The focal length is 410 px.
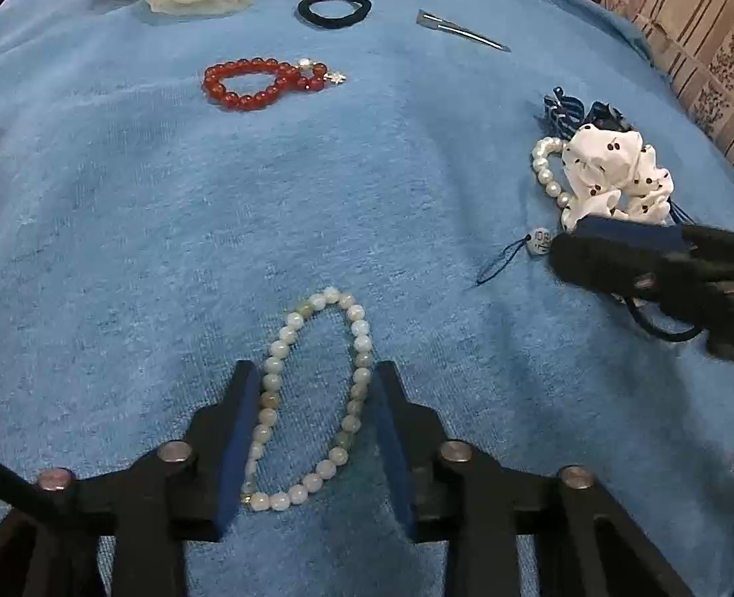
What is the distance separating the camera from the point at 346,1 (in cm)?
24.4

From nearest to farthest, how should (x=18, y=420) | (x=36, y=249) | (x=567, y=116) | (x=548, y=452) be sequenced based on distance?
(x=18, y=420) → (x=36, y=249) → (x=548, y=452) → (x=567, y=116)

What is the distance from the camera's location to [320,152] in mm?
169

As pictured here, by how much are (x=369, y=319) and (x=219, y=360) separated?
53 mm

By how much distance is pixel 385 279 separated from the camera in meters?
0.151

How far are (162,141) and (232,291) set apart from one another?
78 mm

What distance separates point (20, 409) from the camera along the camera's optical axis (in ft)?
0.295

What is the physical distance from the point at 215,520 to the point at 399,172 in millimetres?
155

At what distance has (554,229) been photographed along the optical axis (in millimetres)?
197

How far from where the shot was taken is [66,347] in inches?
4.09

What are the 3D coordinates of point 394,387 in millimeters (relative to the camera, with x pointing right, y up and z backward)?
(8, -24, -110)

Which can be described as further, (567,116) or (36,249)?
(567,116)

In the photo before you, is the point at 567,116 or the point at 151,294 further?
the point at 567,116

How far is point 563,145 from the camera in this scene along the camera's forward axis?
0.758ft

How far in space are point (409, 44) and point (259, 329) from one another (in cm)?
22.0

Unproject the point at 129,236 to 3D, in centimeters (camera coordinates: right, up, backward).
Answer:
(-8.4, 2.1, -12.6)

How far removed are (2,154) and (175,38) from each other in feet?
0.398

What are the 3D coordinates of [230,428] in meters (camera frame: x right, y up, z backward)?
(-0.030, -0.030, -0.086)

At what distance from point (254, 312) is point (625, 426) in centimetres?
16.7

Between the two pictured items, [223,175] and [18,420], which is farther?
[223,175]

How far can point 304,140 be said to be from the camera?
17.0 centimetres

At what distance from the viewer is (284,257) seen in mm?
143

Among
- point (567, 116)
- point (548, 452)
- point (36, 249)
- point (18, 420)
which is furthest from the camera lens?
point (567, 116)
